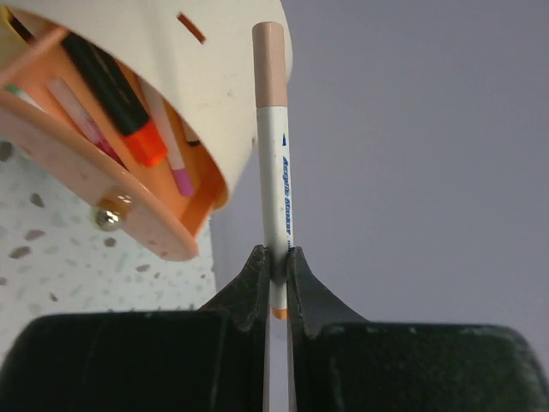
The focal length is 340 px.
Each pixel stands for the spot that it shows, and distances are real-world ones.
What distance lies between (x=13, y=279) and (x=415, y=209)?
515mm

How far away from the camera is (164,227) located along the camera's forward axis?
227 millimetres

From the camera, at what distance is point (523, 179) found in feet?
1.346

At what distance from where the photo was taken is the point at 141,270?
537 millimetres

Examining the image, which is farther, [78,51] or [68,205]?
[68,205]

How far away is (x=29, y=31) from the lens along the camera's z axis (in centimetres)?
19.4

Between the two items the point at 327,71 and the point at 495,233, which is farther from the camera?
the point at 327,71

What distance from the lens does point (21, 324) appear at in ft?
1.277

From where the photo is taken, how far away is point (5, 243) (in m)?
0.361

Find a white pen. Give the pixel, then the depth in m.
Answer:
(275, 128), 0.120 m

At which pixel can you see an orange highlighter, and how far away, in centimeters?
(141, 137), 26.1 centimeters

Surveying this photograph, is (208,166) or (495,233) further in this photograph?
(495,233)

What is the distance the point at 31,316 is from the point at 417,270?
20.66 inches

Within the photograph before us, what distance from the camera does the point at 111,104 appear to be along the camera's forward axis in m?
0.239

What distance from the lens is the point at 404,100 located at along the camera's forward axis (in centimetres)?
44.9

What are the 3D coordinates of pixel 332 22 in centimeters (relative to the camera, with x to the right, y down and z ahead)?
(7.0, -26.0, 46.1)

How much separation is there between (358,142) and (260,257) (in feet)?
1.351

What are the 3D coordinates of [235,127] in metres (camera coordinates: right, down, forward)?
(-0.036, -0.066, 0.267)

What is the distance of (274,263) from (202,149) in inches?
9.26
